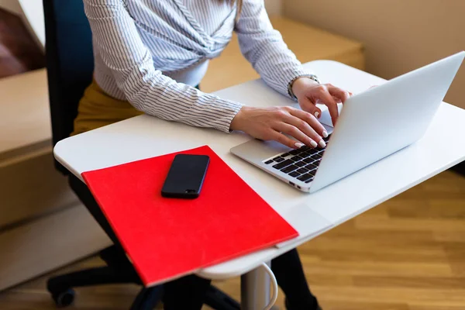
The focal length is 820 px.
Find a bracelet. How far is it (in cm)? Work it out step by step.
Location: (294, 79)
Edge pixels: (288, 91), (315, 75)
Size in the image = sqrt((315 - 288)^2 + (91 - 75)^2) = 31 px
Physical size ≈ 6.4 cm
Depth = focal length * physical size / size in the image = 820 * 6.4 / 31 = 169.3 cm
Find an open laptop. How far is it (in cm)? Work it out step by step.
Location: (361, 130)
Edge pixels: (273, 174), (463, 56)
Size in the image = sqrt((463 - 273)^2 + (174 - 56)^2) = 224 px
Physical size ≈ 37.1 cm
Depth = focal length * physical size / size in the image = 820 * 37.1 / 224 = 135.8 cm
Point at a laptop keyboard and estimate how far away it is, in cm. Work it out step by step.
Location: (299, 162)
Edge pixels: (266, 163), (322, 155)
Size in the image = sqrt((322 - 266)^2 + (163 - 155)^2) = 57 px
Physical size ≈ 9.9 cm
Depth = focal length * physical size / size in the image = 820 * 9.9 / 57 = 142.4 cm
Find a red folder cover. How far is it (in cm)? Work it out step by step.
Location: (183, 220)
Edge pixels: (96, 200), (296, 234)
Size in the image = sqrt((296 - 96)^2 + (234 - 200)^2) = 203 px
Physical size ≈ 31.7 cm
Depth = focal length * physical size / size in the image = 820 * 31.7 / 203 = 128.0 cm
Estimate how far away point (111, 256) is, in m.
2.162
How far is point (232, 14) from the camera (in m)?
1.803
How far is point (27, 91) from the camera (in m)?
2.267
